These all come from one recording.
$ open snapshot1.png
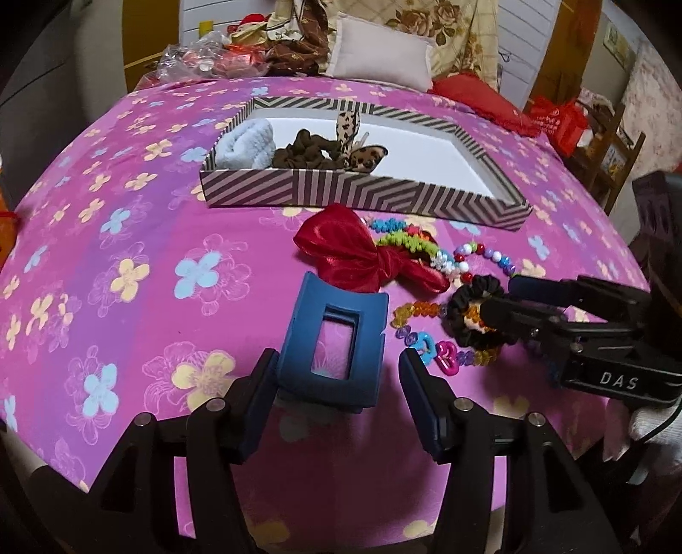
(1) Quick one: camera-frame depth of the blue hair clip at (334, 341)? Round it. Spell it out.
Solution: Fifteen centimetres.
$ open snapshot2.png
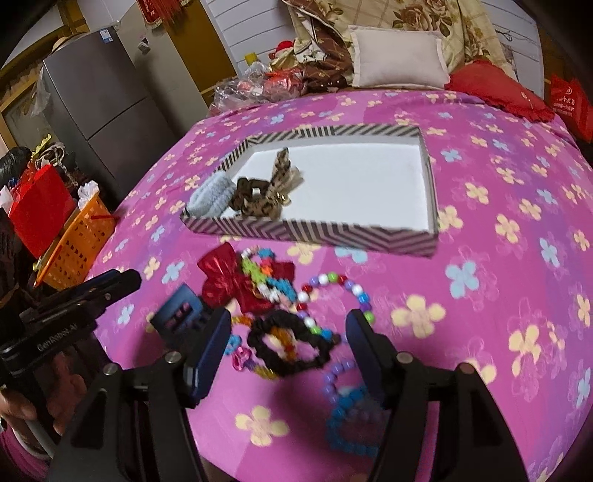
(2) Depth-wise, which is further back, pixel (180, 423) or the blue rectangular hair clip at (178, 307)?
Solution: The blue rectangular hair clip at (178, 307).
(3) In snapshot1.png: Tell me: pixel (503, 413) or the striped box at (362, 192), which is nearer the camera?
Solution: Pixel (503, 413).
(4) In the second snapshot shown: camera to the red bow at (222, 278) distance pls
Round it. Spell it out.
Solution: Twenty-three centimetres.
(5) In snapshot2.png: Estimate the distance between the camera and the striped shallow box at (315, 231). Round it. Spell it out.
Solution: Twenty-two centimetres.
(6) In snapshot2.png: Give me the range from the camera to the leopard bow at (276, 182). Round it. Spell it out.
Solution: Twenty-nine centimetres.
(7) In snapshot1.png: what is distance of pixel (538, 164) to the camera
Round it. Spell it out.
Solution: Forty-six centimetres.
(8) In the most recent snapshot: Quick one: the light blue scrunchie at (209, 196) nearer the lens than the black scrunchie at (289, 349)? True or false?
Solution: False.
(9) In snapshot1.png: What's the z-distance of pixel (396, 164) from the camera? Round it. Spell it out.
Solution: Twenty-eight centimetres.
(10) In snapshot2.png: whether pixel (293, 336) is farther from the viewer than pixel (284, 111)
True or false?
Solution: False.
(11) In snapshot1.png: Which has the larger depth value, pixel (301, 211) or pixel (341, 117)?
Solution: Pixel (341, 117).
